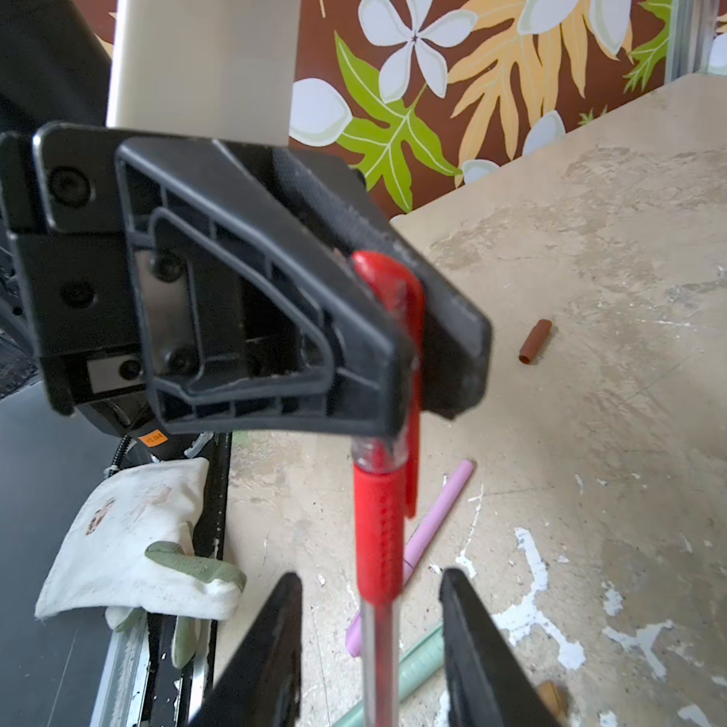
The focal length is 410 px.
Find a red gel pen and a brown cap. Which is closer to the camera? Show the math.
Red gel pen: at (376, 534), depth ≈ 7.2 cm
Brown cap: at (535, 340), depth ≈ 34.2 cm
Comparison: 7.2 < 34.2
Closer: red gel pen
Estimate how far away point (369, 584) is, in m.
0.077
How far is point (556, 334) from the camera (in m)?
0.350
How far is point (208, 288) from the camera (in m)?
0.095
